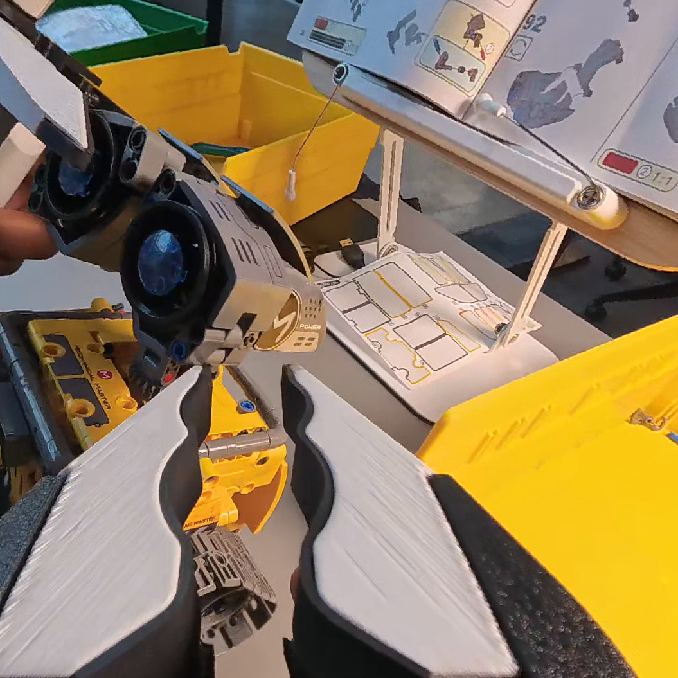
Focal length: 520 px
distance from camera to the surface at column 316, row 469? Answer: about 9.8 centimeters
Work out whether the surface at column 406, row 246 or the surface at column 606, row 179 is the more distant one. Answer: the surface at column 406, row 246
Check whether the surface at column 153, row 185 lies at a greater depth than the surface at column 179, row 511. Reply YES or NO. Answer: YES
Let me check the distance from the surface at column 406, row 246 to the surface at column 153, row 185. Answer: about 46.0 centimeters
